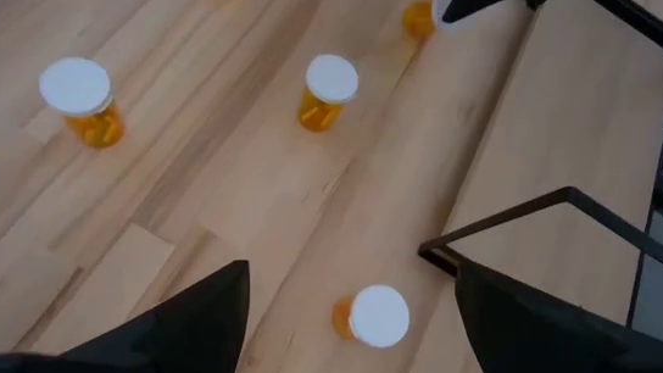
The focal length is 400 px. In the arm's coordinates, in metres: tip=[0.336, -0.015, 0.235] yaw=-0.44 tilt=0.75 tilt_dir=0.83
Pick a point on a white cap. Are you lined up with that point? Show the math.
White cap: pixel (378, 309)
Going straight down, the gripper lands at: (257, 334)
Gap right in the image ~ 0.082 m
Gap up in the image ~ 0.016 m
Image right, in the arm's axes = (cos(yaw), sin(yaw)) = (cos(-0.44), sin(-0.44)) = (0.905, -0.426)
Image up, in the arm's axes = (-sin(yaw), cos(yaw)) = (0.426, 0.905)
Move = gap right * image right + gap up * image up = 0.082 * (0.905, -0.426) + 0.016 * (0.426, 0.905) = (0.081, -0.020) m
Target = tip + move = (0.336, -0.015) + (0.081, -0.020) = (0.417, -0.035) m
Length of the move = sqrt(0.081**2 + (-0.020)**2) = 0.083 m
Lined up (within 0.02 m)? 0.083 >= 0.02, so no
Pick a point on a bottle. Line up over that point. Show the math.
Bottle: pixel (74, 85)
Going straight down, the gripper lands at: (257, 334)
Gap right in the image ~ -0.150 m
Gap up in the image ~ 0.165 m
Image right, in the arm's axes = (cos(yaw), sin(yaw)) = (cos(-0.44), sin(-0.44)) = (0.905, -0.426)
Image up, in the arm's axes = (-sin(yaw), cos(yaw)) = (0.426, 0.905)
Move = gap right * image right + gap up * image up = -0.150 * (0.905, -0.426) + 0.165 * (0.426, 0.905) = (-0.065, 0.213) m
Target = tip + move = (0.336, -0.015) + (-0.065, 0.213) = (0.271, 0.198) m
Length of the move = sqrt((-0.065)**2 + 0.213**2) = 0.223 m
Lined up before the move (within 0.02 m)? 0.223 >= 0.02, so no
